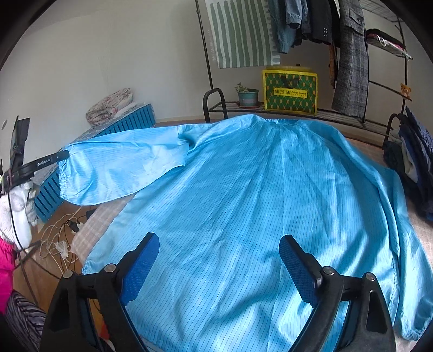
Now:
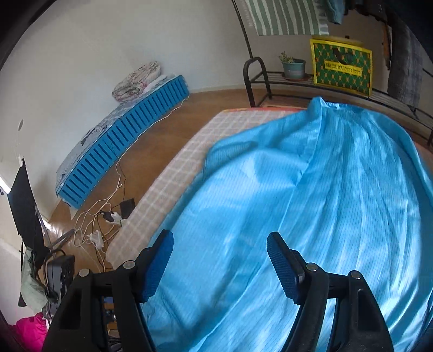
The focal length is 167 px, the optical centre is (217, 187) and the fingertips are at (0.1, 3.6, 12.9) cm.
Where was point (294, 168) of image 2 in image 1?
[226, 162]
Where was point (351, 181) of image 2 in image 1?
[274, 164]
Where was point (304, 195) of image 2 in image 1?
[233, 177]
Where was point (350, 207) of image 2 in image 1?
[272, 181]
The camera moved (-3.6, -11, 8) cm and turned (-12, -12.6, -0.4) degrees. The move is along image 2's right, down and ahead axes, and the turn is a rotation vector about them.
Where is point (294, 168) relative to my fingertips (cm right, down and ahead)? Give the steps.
In image 1: (226, 162)
Lens distortion: small
Corrected for the turn = (226, 162) rotated by (12, 12.6, 0.4) degrees = (266, 123)
Parallax in y = 123 − 168 = -45 px
Pixels from centre = 123 − 187 = -64 px
Depth = (focal length × move down − pixels from centre × move ahead) ÷ parallax = (167 × (-11) − (-64) × 8) ÷ (-45) = (-1837 − (-512)) ÷ (-45) = -1325 ÷ (-45) = 29.4 cm
Right of the camera ≈ 14.7 cm
Down from the camera ≈ -3.6 cm
From the fingertips = (right, down, depth) − fingertips = (14.7, -3.6, 29.4) − (0.1, 3.6, 12.9) = (14.6, -7.2, 16.5) cm
Between the fingers? no
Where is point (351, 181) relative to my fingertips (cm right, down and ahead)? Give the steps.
In image 1: (274, 164)
Lens distortion: significant, but it mostly cancels in the depth
Corrected for the turn = (274, 164) rotated by (12, 12.6, 0.4) degrees = (324, 122)
Parallax in y = 122 − 181 = -59 px
Pixels from centre = 122 − 187 = -65 px
Depth = (focal length × move down − pixels from centre × move ahead) ÷ parallax = (167 × (-11) − (-65) × 8) ÷ (-59) = (-1837 − (-520)) ÷ (-59) = -1317 ÷ (-59) = 22.3 cm
Right of the camera ≈ 23.6 cm
Down from the camera ≈ -1.2 cm
From the fingertips = (right, down, depth) − fingertips = (23.6, -1.2, 22.3) − (0.1, 3.6, 12.9) = (23.5, -4.8, 9.4) cm
Between the fingers? no
